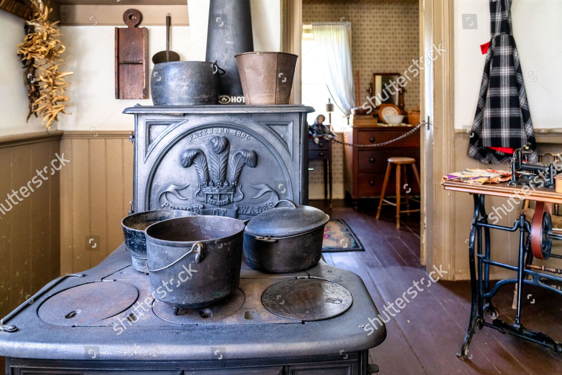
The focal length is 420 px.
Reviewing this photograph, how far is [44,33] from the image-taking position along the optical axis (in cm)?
222

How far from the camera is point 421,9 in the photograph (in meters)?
2.86

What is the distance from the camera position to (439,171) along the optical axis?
271 centimetres

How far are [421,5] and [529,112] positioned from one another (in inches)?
39.2

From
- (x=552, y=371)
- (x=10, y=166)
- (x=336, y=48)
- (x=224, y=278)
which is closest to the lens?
(x=224, y=278)

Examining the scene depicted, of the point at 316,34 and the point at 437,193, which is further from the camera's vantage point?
the point at 316,34

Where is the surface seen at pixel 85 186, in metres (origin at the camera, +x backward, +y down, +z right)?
(-2.62, -0.01, -1.21)

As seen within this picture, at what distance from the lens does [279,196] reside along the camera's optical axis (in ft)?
6.06

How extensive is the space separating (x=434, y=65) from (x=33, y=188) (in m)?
2.45

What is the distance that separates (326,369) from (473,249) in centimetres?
109

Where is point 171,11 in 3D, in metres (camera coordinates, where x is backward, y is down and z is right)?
(-2.47, -1.02, -0.64)

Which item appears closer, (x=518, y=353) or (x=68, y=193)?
(x=518, y=353)

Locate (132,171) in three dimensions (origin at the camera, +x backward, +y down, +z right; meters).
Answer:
(-2.65, -0.10, -0.93)

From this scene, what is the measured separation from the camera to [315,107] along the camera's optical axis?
219 inches

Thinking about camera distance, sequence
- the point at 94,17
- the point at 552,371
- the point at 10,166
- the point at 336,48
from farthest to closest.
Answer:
the point at 336,48
the point at 94,17
the point at 10,166
the point at 552,371

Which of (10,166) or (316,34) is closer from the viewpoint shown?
(10,166)

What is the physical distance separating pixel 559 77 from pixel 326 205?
9.94 feet

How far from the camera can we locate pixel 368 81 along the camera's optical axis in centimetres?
550

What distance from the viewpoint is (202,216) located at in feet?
4.83

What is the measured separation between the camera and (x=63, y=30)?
248 cm

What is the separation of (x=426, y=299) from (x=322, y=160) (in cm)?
321

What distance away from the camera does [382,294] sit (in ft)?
8.36

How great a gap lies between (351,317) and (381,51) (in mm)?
4882
